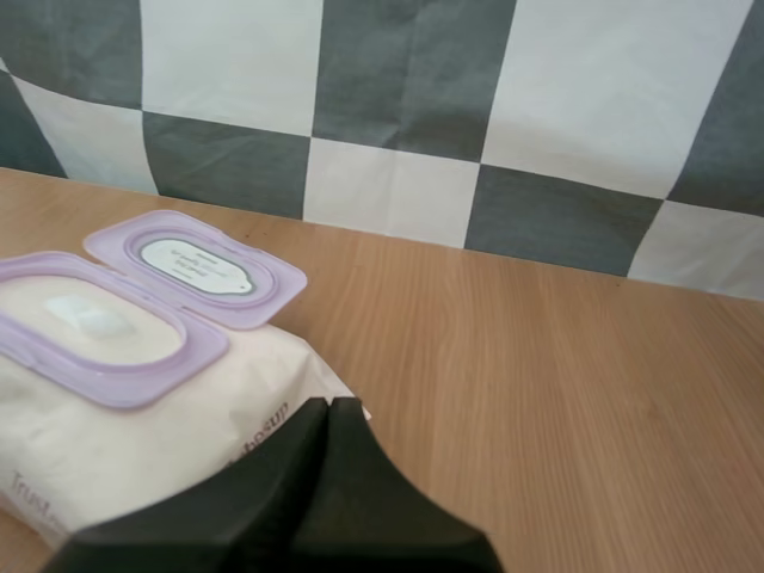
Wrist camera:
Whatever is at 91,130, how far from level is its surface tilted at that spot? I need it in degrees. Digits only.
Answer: 84
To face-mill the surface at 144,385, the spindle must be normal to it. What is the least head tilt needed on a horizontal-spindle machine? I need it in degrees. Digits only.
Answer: 84
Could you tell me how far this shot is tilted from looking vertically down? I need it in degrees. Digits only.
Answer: 55
